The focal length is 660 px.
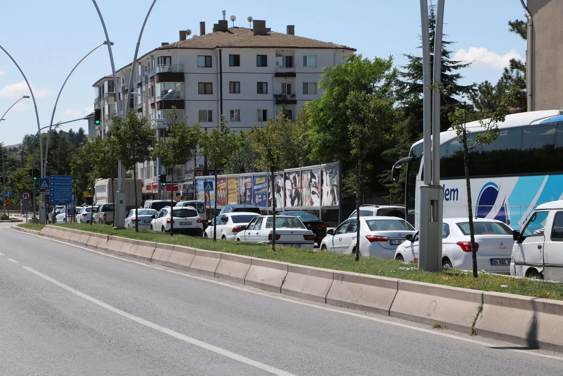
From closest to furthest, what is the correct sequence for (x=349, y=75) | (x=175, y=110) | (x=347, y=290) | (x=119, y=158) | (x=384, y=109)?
(x=347, y=290), (x=384, y=109), (x=119, y=158), (x=349, y=75), (x=175, y=110)

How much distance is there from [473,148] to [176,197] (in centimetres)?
5887

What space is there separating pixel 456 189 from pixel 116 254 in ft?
39.5

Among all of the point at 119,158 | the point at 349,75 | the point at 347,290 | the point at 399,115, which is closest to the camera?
the point at 347,290

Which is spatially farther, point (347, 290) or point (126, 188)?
point (126, 188)

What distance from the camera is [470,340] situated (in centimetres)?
820

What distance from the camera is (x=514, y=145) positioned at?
18844 millimetres

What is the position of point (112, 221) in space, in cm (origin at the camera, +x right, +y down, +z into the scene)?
(-1182, 234, 4634)

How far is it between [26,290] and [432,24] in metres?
36.8

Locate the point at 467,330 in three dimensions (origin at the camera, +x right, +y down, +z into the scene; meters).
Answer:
(2.40, 1.84, 8.55)

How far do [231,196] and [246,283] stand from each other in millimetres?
32833

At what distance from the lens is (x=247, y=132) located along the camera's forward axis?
71.1 meters

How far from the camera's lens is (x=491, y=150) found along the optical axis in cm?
1969

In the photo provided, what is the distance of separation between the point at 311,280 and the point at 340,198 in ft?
68.0

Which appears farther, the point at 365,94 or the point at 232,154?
the point at 232,154

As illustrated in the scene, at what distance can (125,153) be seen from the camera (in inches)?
1208

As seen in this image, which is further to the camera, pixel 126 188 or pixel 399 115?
pixel 126 188

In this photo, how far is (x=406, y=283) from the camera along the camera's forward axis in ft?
32.2

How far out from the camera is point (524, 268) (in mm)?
12266

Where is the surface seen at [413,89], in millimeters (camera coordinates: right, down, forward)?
(9362, -6956, 46875)

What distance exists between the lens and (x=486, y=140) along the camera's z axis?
1169cm

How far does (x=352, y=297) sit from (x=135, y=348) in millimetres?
4314

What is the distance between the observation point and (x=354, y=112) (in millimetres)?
16516
